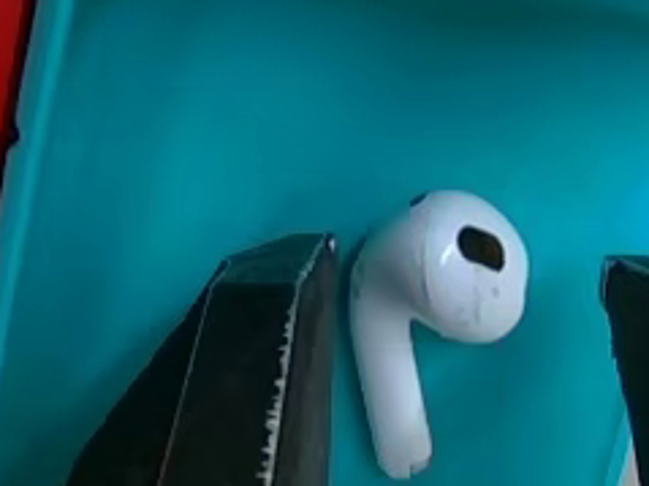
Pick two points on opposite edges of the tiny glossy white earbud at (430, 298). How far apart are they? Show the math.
Actual size ≈ 2.4 cm
Endpoints: (364, 402), (490, 205)
Size in the image = √((490 - 364)² + (402 - 205)²) = 234 px
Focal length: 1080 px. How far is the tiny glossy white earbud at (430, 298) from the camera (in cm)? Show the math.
Distance from the camera = focal length · actual size / size in the image = 1080 · 2.4 / 234 = 11.1 cm
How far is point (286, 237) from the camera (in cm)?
10.3
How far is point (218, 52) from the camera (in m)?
0.098
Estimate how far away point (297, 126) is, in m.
0.103
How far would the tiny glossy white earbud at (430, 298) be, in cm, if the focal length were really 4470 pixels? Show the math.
Distance from the camera = focal length · actual size / size in the image = 4470 · 2.4 / 234 = 45.8 cm
